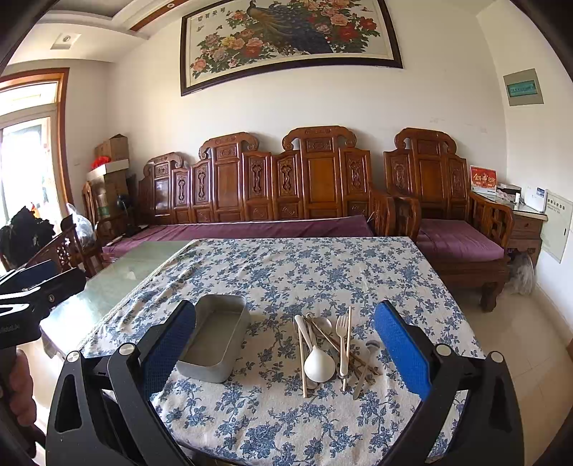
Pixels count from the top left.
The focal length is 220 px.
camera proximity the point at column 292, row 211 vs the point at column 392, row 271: The point at column 392, row 271.
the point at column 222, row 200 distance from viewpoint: 1.66 meters.
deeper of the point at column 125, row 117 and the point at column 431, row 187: The point at column 125, row 117.
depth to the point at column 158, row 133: 1.66 meters.
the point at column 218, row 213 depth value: 1.68 meters.
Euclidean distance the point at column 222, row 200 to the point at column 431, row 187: 1.57 meters.
